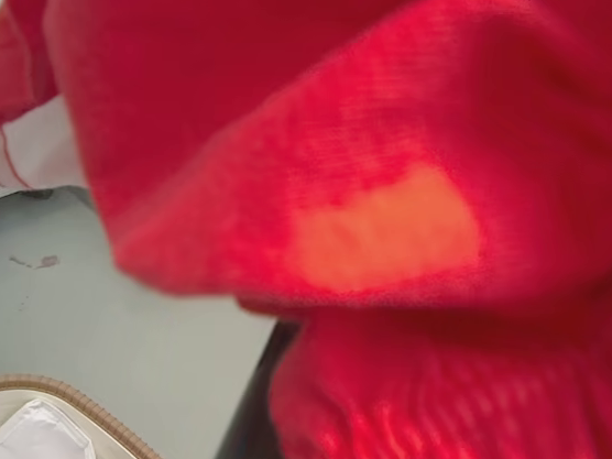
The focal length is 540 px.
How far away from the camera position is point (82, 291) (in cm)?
71.3

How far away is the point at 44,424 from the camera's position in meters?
0.444

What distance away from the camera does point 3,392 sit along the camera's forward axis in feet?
1.423

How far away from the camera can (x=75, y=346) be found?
649 mm

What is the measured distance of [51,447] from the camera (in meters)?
0.448

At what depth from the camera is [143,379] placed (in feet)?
2.117
